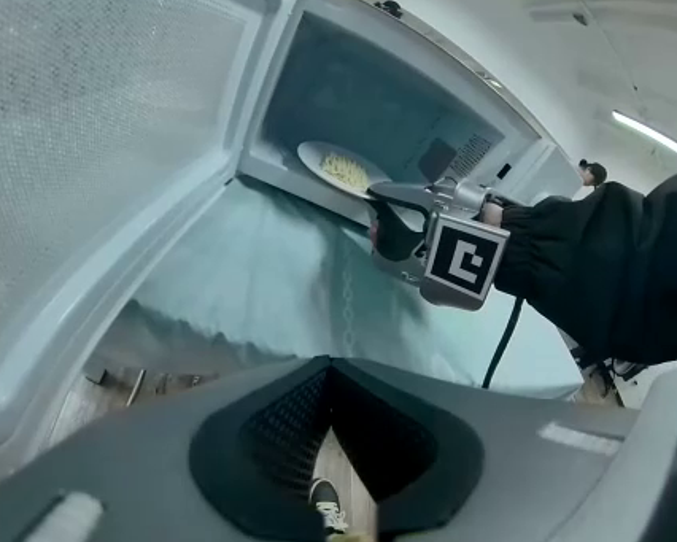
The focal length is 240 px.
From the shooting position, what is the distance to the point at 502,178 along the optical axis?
0.273 meters

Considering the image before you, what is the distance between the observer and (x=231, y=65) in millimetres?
141

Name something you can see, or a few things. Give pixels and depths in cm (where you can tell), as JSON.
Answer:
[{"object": "door", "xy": [32, 127]}, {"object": "plate", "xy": [336, 169], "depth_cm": 31.8}]

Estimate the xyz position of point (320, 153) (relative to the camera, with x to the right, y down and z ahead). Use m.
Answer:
(-0.027, -0.174, 0.328)

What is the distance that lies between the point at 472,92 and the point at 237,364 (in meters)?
0.348

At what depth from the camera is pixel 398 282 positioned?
30.8 cm

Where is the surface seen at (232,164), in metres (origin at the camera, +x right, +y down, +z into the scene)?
(-0.129, -0.128, 0.259)

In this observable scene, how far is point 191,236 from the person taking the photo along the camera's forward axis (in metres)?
0.202

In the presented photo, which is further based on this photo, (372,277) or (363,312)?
(372,277)

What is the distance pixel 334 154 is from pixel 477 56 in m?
0.229

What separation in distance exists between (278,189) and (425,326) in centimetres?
26.4

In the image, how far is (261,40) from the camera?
14.8 centimetres

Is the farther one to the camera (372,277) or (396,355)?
(372,277)

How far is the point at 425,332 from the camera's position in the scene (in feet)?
0.902

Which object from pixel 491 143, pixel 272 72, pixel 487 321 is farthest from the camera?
pixel 487 321

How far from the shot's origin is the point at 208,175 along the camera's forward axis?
205mm

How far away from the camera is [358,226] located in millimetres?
349

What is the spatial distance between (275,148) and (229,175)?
0.088m
